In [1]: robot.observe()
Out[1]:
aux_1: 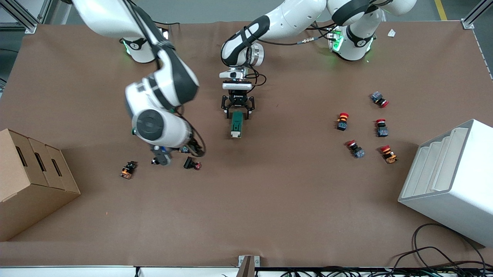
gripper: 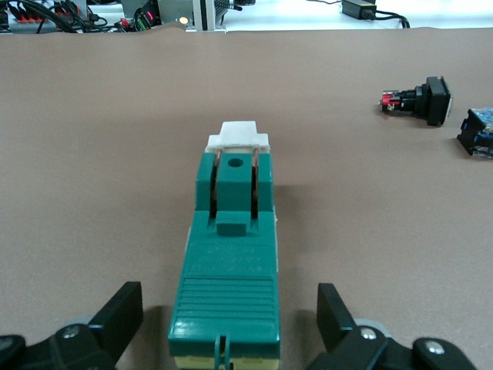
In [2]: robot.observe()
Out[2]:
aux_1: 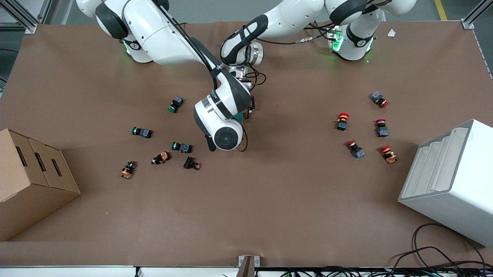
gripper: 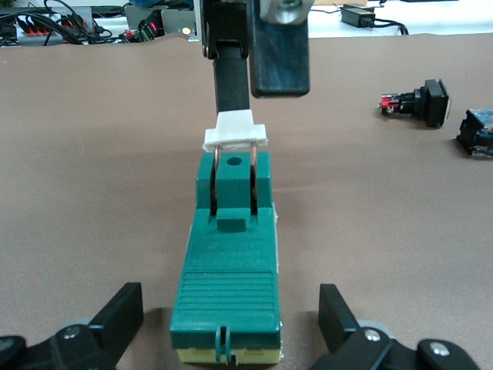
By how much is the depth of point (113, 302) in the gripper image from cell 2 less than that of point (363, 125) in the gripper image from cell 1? 0.170 meters.
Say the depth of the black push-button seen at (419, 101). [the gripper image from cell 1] Approximately 0.303 meters.
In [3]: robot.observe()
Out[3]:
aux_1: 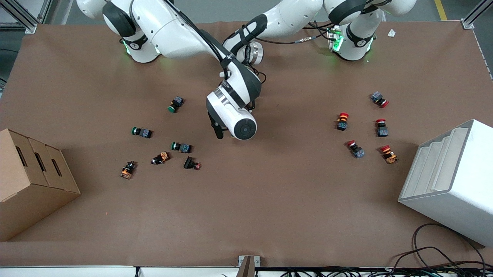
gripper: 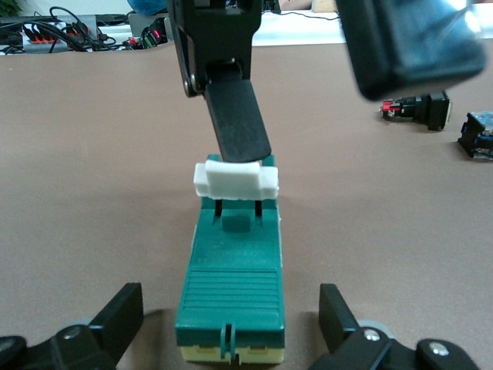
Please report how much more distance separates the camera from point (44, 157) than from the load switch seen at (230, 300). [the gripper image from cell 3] Approximately 0.154 meters.
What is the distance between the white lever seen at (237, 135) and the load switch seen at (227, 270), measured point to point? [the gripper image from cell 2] Approximately 0.082 meters.
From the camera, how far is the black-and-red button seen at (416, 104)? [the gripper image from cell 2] Approximately 0.308 meters.
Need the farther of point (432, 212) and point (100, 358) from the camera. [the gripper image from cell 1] Point (432, 212).
